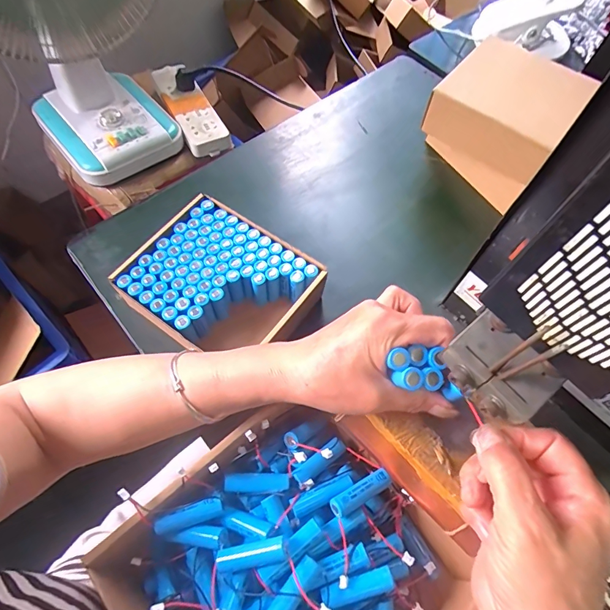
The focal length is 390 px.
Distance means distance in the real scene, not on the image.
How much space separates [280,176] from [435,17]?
1053 millimetres

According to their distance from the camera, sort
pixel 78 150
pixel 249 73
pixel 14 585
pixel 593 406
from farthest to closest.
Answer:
pixel 249 73 → pixel 78 150 → pixel 593 406 → pixel 14 585

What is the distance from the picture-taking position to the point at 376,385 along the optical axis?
24.2 centimetres

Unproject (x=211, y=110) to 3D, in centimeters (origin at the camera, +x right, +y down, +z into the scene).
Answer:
(-19.0, -39.6, 80.2)

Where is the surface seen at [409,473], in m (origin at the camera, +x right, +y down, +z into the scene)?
(0.074, 0.119, 0.279)

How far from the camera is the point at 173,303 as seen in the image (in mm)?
366

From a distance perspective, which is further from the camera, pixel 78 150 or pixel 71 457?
pixel 78 150

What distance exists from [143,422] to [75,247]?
26.6 centimetres

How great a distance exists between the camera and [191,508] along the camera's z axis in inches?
11.14

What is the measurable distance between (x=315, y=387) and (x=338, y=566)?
0.409ft

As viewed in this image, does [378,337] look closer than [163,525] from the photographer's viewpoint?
Yes

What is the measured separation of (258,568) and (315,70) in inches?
48.09

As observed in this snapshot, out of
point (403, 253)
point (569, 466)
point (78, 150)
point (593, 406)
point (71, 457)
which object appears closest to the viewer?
point (569, 466)

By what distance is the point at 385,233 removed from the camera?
486 mm

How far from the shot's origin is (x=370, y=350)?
0.777ft

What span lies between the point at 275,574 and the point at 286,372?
0.438 feet

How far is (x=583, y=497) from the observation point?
0.196 metres

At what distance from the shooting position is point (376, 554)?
289mm

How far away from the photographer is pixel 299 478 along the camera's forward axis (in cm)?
29.7

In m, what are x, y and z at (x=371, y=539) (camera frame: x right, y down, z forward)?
(0.049, 0.174, 0.292)

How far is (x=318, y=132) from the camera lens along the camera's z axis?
1.820 feet

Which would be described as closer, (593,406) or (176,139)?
(593,406)

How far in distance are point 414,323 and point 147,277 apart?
26.1cm
